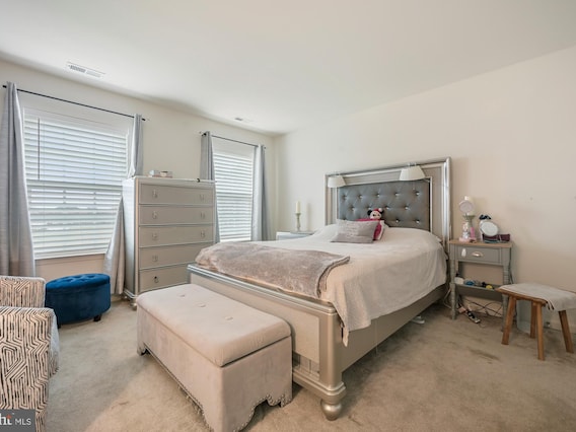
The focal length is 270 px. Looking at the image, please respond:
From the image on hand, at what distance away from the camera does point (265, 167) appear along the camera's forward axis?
5.07 metres

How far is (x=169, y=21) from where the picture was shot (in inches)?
86.6

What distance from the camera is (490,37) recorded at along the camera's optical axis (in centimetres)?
234

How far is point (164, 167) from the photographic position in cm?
398

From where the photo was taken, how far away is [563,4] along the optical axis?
6.47 feet

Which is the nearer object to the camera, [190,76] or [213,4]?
[213,4]

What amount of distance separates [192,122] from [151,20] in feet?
6.87

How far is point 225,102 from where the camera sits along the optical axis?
149 inches

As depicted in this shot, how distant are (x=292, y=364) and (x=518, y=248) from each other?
268 cm

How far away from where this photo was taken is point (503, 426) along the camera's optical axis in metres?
1.38

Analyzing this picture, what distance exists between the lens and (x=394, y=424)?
1402mm

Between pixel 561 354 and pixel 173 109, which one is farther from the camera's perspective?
pixel 173 109

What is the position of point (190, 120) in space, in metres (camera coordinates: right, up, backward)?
(-1.54, 1.51, -4.22)

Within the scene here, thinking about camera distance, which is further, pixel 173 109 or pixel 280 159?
pixel 280 159

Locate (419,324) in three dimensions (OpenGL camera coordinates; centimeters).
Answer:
(133, -109, -269)

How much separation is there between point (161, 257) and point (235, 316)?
6.95 ft

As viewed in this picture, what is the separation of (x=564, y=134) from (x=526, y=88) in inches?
23.0

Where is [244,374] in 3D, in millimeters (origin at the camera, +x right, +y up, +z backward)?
(-215, -792, -1336)

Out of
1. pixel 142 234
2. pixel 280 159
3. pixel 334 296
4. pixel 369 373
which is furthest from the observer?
pixel 280 159

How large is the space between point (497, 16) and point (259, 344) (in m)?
2.96

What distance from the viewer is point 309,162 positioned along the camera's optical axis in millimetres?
4798

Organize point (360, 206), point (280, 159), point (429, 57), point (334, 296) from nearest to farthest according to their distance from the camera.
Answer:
1. point (334, 296)
2. point (429, 57)
3. point (360, 206)
4. point (280, 159)

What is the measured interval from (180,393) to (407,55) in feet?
11.2
